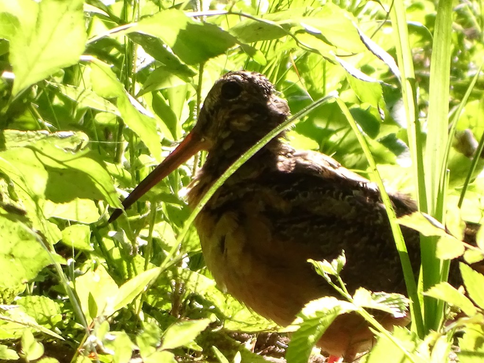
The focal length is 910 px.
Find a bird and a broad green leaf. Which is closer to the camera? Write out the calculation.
Bird: at (288, 216), depth ≈ 54.4 cm
Broad green leaf: at (185, 36), depth ≈ 43.6 cm
Depths: 43.6 < 54.4
Answer: broad green leaf
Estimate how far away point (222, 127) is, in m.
0.60
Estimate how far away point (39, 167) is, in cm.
41.2
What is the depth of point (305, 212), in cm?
54.6
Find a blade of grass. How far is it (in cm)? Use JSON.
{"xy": [391, 221], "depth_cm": 43.7}
